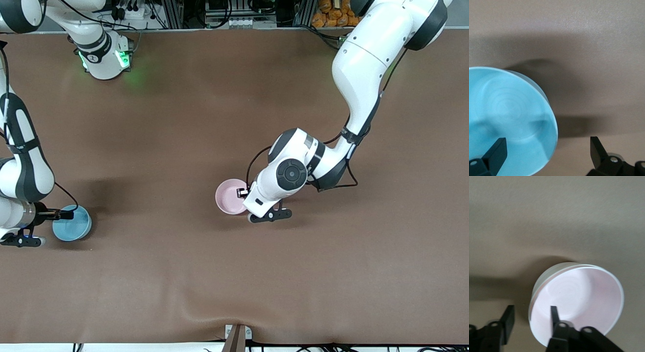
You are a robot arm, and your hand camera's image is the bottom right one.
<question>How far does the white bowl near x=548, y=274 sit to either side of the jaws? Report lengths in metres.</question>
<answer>Something like 0.020 m right.</answer>
